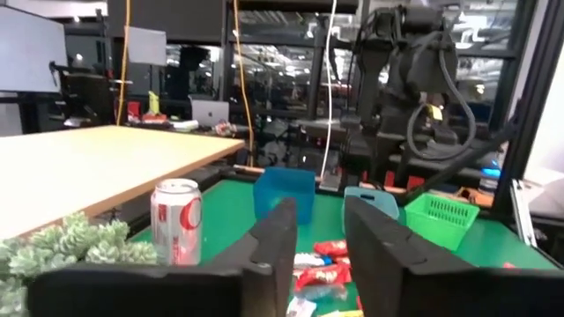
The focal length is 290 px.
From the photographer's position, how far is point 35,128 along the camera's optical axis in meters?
3.424

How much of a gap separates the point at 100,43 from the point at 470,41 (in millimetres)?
4078

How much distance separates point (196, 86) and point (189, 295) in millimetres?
3610

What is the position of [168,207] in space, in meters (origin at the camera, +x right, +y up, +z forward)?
(-0.146, -0.058, 0.360)

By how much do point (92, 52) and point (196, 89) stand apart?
1.319 metres

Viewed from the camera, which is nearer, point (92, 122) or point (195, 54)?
point (92, 122)

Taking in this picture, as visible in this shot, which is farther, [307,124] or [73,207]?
[307,124]

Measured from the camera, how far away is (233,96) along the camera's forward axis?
332.5cm

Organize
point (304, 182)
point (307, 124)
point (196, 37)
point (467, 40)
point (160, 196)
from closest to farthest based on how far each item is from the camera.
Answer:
point (160, 196)
point (304, 182)
point (307, 124)
point (467, 40)
point (196, 37)

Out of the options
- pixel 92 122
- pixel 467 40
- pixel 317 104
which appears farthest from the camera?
pixel 467 40

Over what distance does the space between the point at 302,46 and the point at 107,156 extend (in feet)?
9.305

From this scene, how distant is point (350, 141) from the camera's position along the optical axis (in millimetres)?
720

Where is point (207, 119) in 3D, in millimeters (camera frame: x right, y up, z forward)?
(-692, 380, 2562)

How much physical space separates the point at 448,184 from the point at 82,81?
2.689m

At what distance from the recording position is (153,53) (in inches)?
128.58

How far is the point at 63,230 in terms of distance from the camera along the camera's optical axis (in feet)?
0.787

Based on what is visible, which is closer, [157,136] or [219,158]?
[219,158]

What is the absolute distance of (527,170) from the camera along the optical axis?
72.2cm

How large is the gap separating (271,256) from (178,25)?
3.694m

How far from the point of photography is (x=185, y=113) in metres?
3.304

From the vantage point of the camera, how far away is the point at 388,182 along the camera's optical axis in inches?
41.97

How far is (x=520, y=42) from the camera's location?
2562mm

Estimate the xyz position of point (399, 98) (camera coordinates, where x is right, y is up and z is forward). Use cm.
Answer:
(18.5, 10.2, 45.8)
